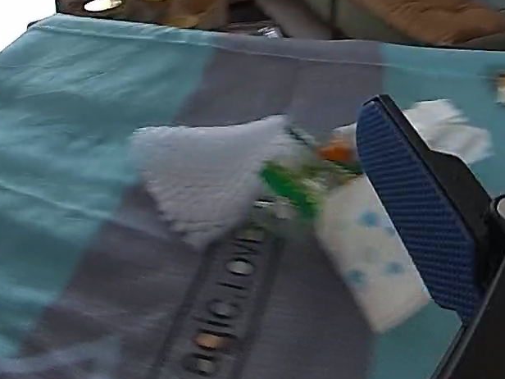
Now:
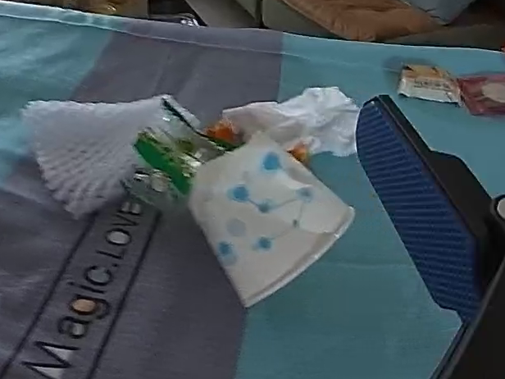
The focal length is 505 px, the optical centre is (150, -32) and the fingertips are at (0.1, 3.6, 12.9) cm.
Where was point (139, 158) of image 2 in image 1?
[264, 186]
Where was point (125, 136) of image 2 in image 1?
[244, 163]
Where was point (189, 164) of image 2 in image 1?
[312, 189]
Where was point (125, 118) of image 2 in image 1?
[242, 143]
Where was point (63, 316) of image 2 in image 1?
[189, 353]
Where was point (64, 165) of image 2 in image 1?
[180, 194]
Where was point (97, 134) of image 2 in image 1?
[214, 160]
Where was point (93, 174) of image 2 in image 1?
[211, 203]
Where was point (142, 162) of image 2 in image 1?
[266, 189]
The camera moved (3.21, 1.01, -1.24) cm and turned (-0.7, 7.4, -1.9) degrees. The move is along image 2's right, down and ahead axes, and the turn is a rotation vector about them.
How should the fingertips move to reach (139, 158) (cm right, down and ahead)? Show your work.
Match in image 1: (264, 186)
Lens distortion: too large to triangulate
Estimated depth ~ 28.6 cm
Right of the camera ~ -0.6 cm
Down from the camera ~ 11.4 cm
Offset = (right, down, depth) - fingertips = (-0.6, 11.4, 28.6) - (0.1, 3.6, 12.9) = (-0.7, 7.8, 15.7) cm
If I closed now, would that point be between the fingertips? no
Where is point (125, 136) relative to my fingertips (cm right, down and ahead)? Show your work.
Match in image 1: (244, 163)
Lens distortion: too large to triangulate
Estimated depth ~ 30.7 cm
Right of the camera ~ -1.6 cm
Down from the camera ~ 10.7 cm
Offset = (right, down, depth) - fingertips = (-1.6, 10.7, 30.7) - (0.1, 3.6, 12.9) = (-1.7, 7.1, 17.8) cm
If I closed now, would that point be between the fingertips? no
